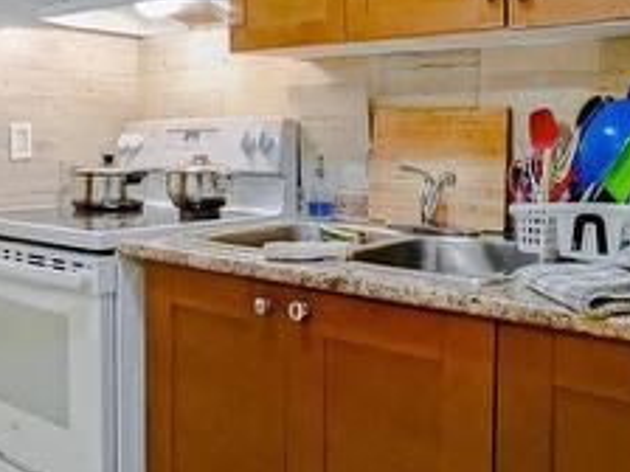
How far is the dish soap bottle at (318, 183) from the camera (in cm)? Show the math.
Edges: (321, 154), (321, 220)
Actual size ~ 19.5 cm
Size in the image = 220 - 154 = 66 px
Focal length ~ 710 px
Depth = focal length * actual size / size in the image = 710 * 19.5 / 66 = 209.8 cm
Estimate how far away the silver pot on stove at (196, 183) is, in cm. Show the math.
Edges: (196, 155), (196, 219)
Actual size ~ 18.7 cm
Size in the image = 219 - 155 = 64 px
Depth = focal length * actual size / size in the image = 710 * 18.7 / 64 = 207.5 cm
